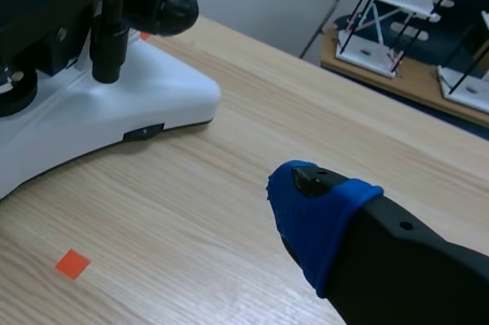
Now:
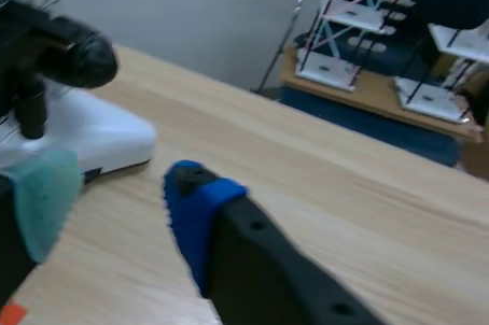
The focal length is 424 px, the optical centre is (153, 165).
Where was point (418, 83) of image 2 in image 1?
[462, 74]
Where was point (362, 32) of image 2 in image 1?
[408, 17]
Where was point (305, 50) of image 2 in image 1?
[346, 31]
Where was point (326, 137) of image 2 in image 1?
[388, 113]
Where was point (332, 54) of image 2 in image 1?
[376, 37]
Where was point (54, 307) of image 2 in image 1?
[116, 259]
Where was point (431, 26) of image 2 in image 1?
[484, 14]
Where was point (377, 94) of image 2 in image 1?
[419, 82]
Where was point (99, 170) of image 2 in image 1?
[162, 126]
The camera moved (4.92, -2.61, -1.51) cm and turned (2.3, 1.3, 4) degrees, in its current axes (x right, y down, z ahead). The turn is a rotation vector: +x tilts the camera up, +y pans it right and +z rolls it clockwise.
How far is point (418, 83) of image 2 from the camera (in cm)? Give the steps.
Match in image 1: (462, 74)
Lens distortion: too large to triangulate
Depth ~ 114.3 cm
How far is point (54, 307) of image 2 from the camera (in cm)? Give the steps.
Match in image 1: (116, 259)
Lens distortion: small
With the camera's turn undone = (116, 259) rotated by (-2.3, -1.3, -4) degrees = (113, 280)
Disparity in x = 113 - 54 = 59 px
Pixels from centre = 113 - 153 = -40 px
Depth = (focal length * move right - pixels from centre * move ahead) / disparity = (424 * 4.92 - (-40) * (-1.51)) / 59 = (2086.08 - 60.4) / 59 = 2025.68 / 59 = 34.3 cm
